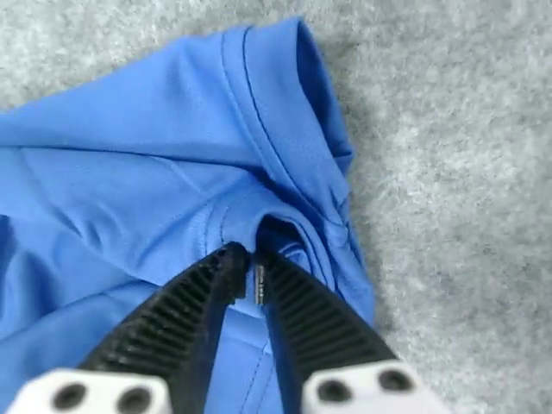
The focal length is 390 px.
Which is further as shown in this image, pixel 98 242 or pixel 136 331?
pixel 98 242

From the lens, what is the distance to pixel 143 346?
8.6 centimetres

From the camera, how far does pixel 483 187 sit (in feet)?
0.462

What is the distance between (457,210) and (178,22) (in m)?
0.120

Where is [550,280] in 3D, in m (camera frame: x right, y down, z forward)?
(0.107, 0.030, 0.150)

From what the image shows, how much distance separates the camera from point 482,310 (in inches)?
6.26

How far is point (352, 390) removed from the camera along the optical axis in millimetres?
75

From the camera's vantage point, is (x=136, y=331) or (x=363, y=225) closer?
(x=136, y=331)

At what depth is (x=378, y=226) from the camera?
0.152 meters

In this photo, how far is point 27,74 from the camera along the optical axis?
0.150 meters

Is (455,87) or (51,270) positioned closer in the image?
(455,87)

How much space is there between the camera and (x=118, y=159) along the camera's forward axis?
14.2 centimetres

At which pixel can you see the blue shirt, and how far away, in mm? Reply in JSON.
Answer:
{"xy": [130, 155], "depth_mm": 142}

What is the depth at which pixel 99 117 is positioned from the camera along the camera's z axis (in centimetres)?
13.6

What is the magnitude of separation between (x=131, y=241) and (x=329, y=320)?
0.289 ft

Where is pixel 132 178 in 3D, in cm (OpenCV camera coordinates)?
(-5.1, -0.8, 14.3)

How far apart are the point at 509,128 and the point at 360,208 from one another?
0.056 meters

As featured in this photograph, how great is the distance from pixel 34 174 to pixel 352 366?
128 mm
